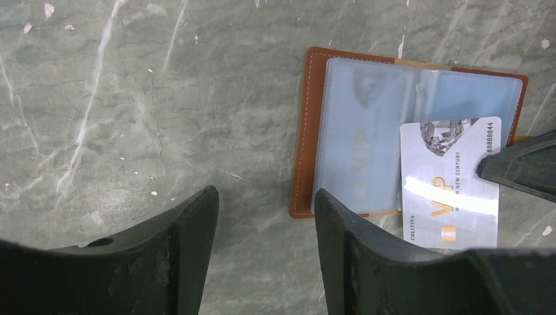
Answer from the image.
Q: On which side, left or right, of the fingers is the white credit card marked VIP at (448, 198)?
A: Right!
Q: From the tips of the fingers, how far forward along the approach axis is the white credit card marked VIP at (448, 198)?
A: The white credit card marked VIP at (448, 198): 1.6 cm.
